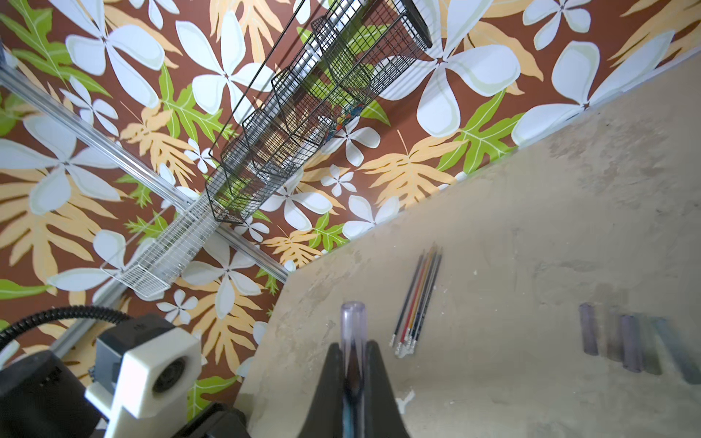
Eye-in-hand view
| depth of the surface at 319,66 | 19 in |
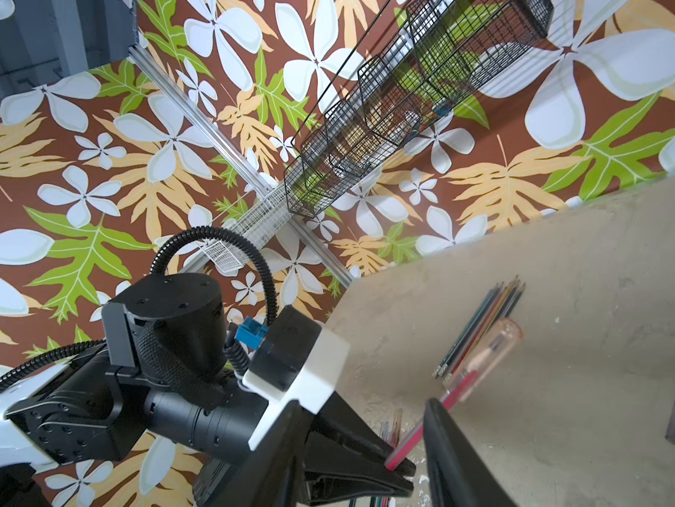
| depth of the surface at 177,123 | 36 in |
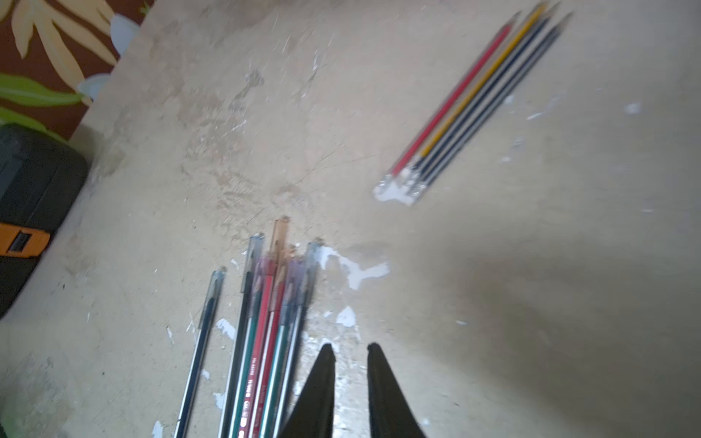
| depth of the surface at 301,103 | 10 in |
